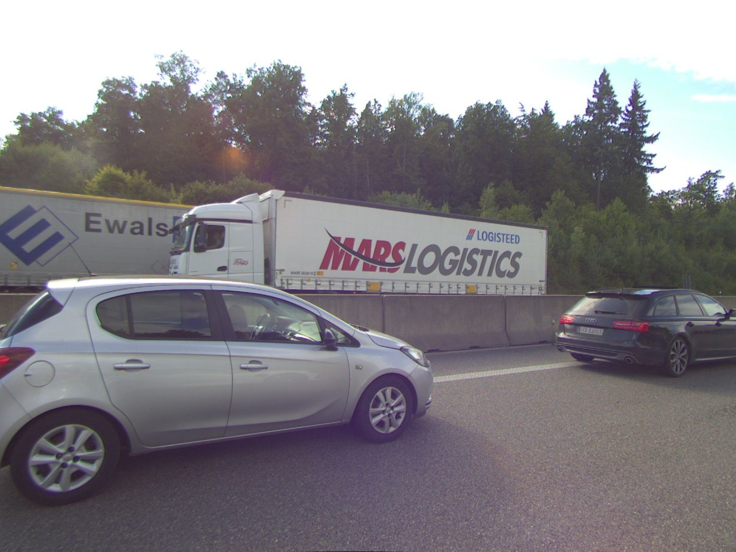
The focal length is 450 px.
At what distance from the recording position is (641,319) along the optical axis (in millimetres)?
7454

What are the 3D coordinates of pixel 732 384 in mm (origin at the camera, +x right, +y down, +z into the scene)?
(5501, 1579, 6970)

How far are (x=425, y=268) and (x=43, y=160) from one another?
49243mm

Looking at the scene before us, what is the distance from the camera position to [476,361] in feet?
27.1

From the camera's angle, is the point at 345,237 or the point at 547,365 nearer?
the point at 547,365

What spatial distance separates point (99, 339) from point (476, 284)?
17.6 metres

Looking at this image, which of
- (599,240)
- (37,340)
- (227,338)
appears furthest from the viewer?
(599,240)

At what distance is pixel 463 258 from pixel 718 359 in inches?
424

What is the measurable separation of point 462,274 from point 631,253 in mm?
41912

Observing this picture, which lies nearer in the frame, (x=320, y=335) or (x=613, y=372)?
(x=320, y=335)

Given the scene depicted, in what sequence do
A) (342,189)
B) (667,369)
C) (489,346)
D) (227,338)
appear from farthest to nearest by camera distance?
(342,189) → (489,346) → (667,369) → (227,338)

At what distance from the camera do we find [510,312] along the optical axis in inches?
441

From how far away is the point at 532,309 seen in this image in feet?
38.1

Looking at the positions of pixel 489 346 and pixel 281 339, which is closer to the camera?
pixel 281 339

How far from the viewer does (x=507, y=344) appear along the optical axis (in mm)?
10569

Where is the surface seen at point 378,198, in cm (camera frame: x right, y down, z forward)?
(104, -727, 4440)

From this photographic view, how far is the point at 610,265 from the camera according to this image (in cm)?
5127

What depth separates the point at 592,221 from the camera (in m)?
57.4

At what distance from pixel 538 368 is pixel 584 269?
45.3 m

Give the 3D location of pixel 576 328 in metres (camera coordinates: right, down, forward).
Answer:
(3.69, 0.90, 8.14)

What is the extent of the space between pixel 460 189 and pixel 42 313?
250 ft

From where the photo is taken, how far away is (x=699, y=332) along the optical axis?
26.8ft

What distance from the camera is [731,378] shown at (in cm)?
748
